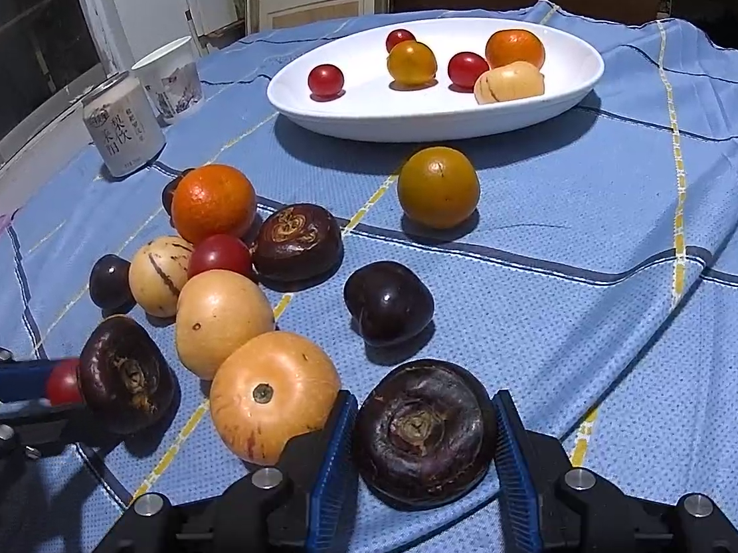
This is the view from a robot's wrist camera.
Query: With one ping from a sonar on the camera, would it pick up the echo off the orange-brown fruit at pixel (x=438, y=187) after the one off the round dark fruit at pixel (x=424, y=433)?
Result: Yes.
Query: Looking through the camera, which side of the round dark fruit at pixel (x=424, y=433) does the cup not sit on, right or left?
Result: Right.
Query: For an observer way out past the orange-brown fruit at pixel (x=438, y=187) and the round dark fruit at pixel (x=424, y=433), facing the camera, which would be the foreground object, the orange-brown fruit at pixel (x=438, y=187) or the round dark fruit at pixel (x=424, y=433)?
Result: The orange-brown fruit.
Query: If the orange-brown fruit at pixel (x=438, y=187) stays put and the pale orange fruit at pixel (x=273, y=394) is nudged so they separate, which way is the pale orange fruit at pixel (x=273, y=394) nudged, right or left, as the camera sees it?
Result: Left.
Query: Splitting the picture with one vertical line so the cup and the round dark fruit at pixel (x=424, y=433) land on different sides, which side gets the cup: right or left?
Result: Left.
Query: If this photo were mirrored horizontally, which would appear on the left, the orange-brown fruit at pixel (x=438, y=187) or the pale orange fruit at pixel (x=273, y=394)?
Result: The orange-brown fruit.
